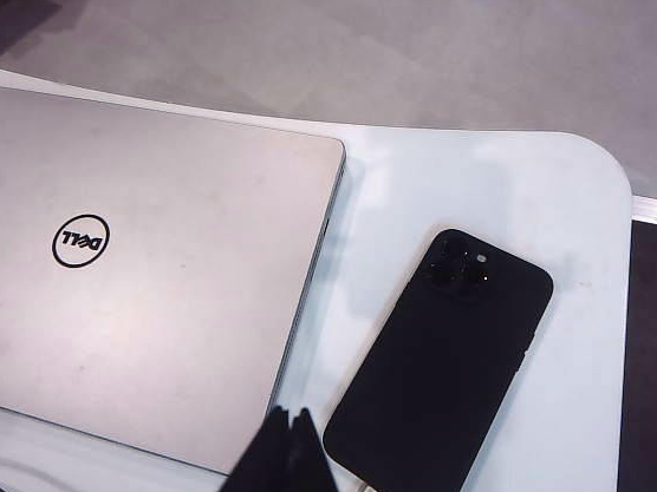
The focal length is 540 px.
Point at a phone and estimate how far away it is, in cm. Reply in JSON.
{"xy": [443, 359], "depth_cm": 32.3}
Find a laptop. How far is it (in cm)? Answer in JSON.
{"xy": [137, 261], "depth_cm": 36.2}
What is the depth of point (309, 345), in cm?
34.5
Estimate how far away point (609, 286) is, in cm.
34.1
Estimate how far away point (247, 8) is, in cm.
146.6
